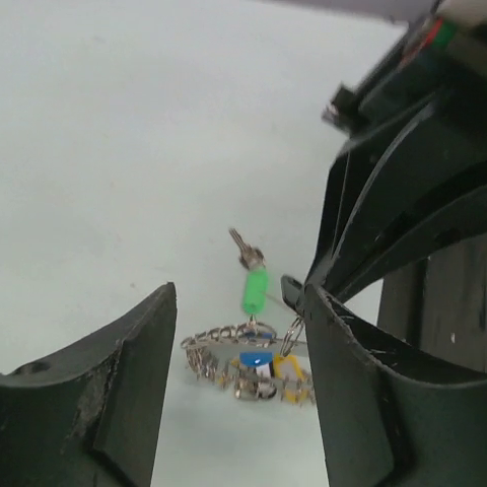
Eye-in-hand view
**Question:** Measure how far the green key at [254, 301] is from the gripper's fingertips.
**Answer:** Around 0.251 m, I'd say.

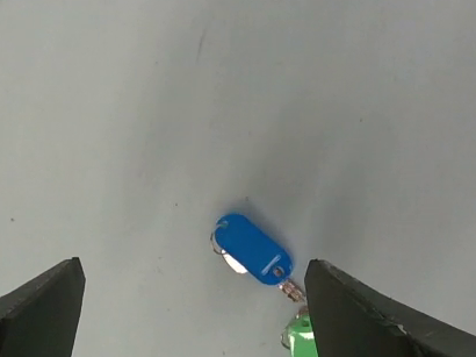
**Question:** Measure how far the blue key at [237, 237] is from the gripper's fingertips.
**Answer:** Around 0.103 m, I'd say.

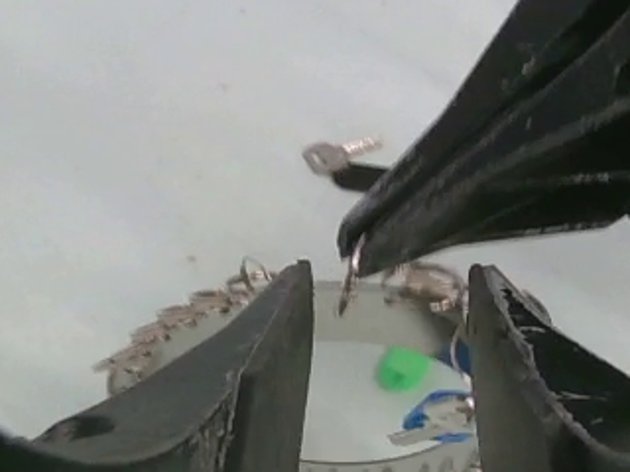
**Question:** Measure how far the silver key at [325, 156] is from the gripper's fingertips.
**Answer:** Around 0.327 m, I'd say.

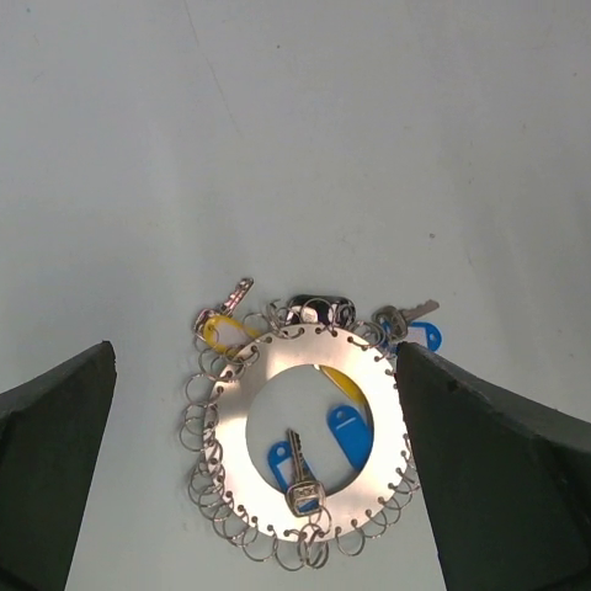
**Question:** Measure how far the small silver key at [398, 319] is from the gripper's fingertips.
**Answer:** Around 0.215 m, I'd say.

